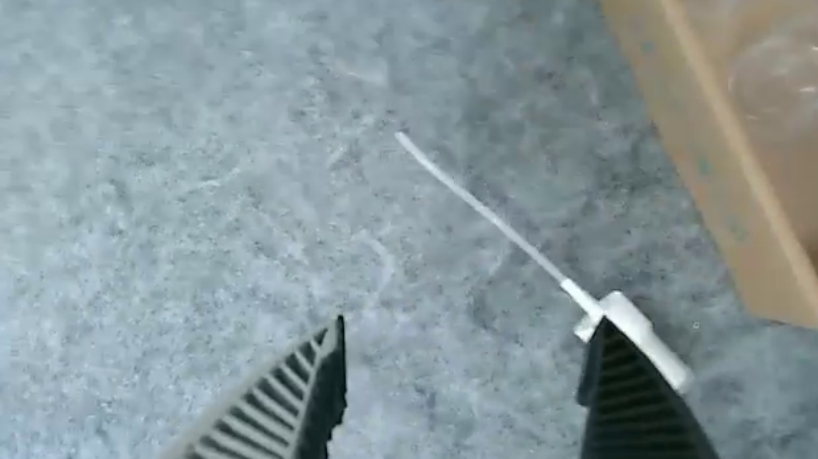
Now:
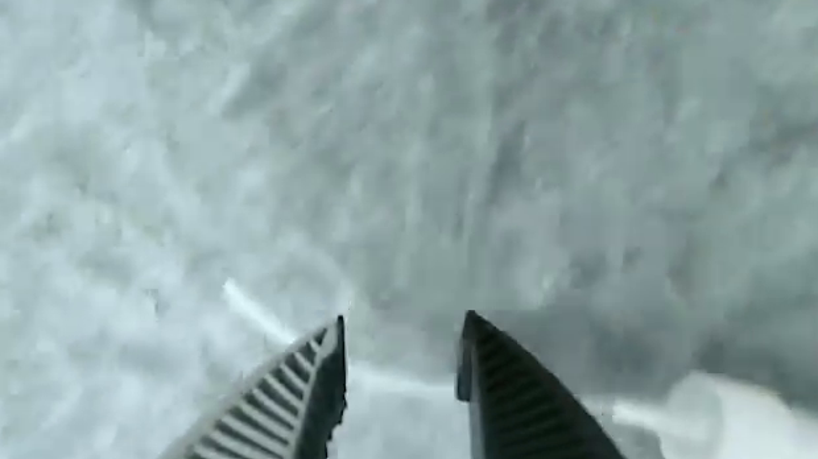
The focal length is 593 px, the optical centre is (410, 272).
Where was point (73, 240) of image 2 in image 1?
[255, 238]
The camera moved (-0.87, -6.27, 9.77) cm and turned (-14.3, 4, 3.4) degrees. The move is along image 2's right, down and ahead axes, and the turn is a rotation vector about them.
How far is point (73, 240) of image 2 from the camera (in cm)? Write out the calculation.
Match in image 1: (255, 238)
Lens distortion: small
With the camera's turn undone = (255, 238) rotated by (14.3, -4, -3.4) degrees = (195, 93)
Parallax in y = 93 − 240 = -147 px
Pixels from centre = 93 − 272 = -179 px
Depth = (focal length × move down − pixels from centre × move ahead) / parallax = (593 × (-6.27) − (-179) × 9.77) / (-147) = (-3718.11 − (-1748.83)) / (-147) = -1969.28 / (-147) = 13.4 cm
